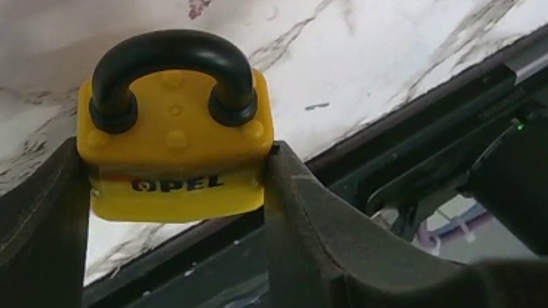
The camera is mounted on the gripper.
Edge to edge, the small yellow padlock at pixel (174, 117) spans 4 cm.
